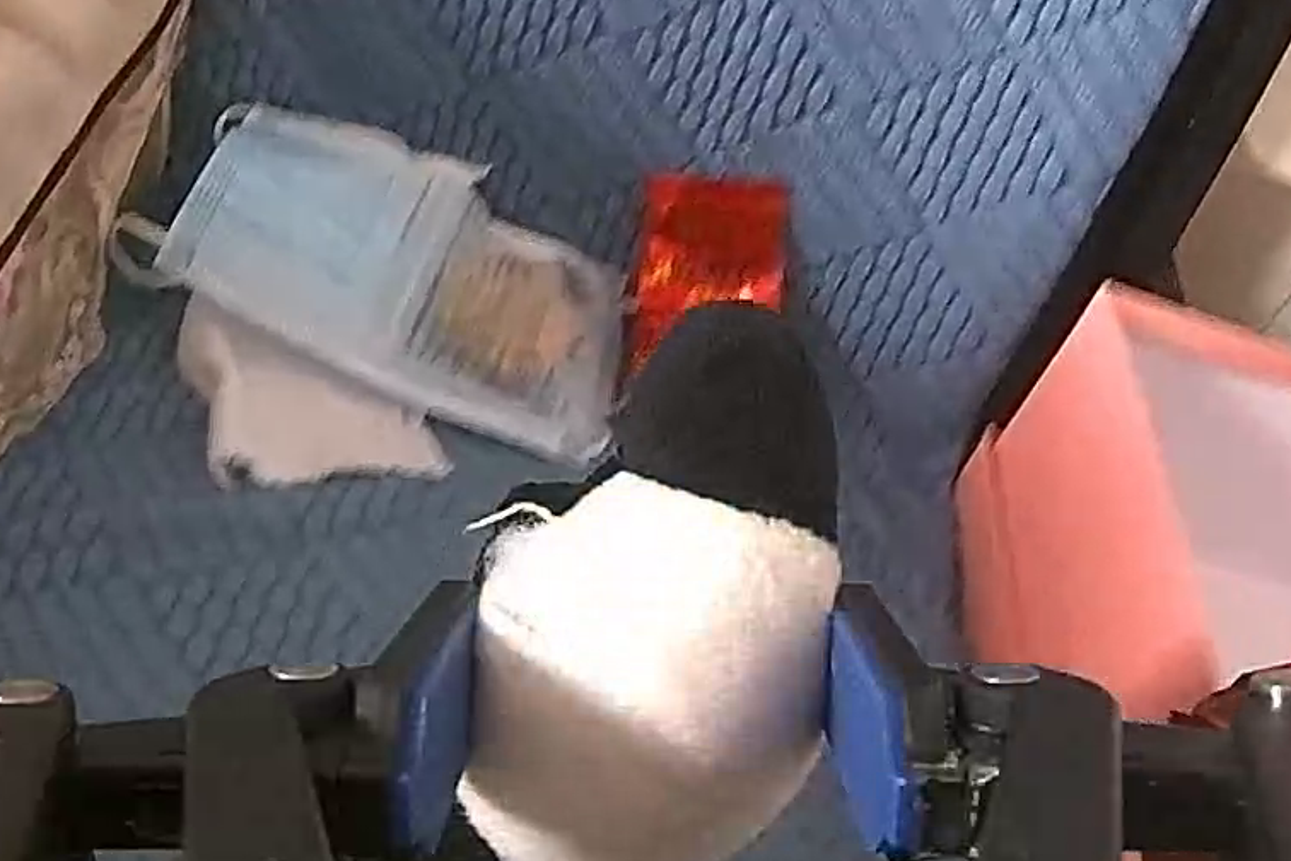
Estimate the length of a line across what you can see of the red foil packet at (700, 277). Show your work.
Real size ≈ 5.8 cm
Edge pixels: (636, 273), (784, 283)
Size in the image = √((784 − 636)² + (283 − 273)²) = 148 px
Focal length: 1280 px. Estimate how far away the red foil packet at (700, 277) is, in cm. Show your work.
Distance = focal length × real size ÷ size in the image = 1280 × 5.8 ÷ 148 = 50.2 cm
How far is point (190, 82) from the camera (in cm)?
46.8
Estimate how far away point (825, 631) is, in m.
0.143
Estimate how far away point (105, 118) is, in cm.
41.4
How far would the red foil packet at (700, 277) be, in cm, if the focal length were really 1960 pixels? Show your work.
Distance = focal length × real size ÷ size in the image = 1960 × 5.8 ÷ 148 = 76.8 cm
